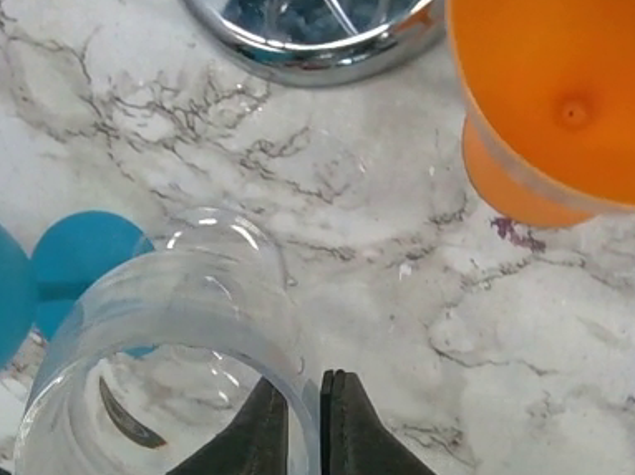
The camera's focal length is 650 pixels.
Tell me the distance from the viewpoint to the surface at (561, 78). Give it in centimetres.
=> 21.5 centimetres
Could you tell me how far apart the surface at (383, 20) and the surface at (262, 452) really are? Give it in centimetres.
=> 22.0 centimetres
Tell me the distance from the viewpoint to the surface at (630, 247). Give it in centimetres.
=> 26.8 centimetres
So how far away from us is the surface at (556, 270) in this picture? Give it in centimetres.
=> 27.4 centimetres
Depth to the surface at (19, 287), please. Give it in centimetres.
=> 21.4 centimetres
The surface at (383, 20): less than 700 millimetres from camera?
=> yes
